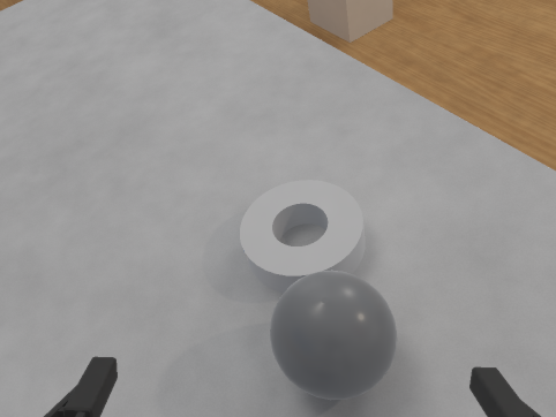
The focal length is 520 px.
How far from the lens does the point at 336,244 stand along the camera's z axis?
28.6cm

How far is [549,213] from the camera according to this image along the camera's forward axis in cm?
29.8

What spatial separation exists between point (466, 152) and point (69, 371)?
0.271 meters

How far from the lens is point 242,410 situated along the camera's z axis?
0.254 m

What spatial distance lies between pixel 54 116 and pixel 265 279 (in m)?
0.286

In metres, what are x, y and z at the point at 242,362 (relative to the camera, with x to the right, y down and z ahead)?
(-0.018, 0.079, 0.271)

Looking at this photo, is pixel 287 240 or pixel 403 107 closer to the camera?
pixel 287 240

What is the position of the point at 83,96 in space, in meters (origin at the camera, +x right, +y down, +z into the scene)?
(-0.181, -0.105, 0.476)

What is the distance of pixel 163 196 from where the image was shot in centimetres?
36.5

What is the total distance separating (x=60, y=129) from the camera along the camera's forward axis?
44.6cm

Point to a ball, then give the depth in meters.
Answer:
(333, 335), 0.214 meters

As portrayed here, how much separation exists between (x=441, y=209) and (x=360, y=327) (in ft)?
0.411

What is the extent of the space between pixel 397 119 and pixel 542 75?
1.388 metres

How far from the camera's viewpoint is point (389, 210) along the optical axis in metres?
0.320

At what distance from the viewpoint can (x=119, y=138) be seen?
42.1cm

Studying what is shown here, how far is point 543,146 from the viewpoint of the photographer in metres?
1.367
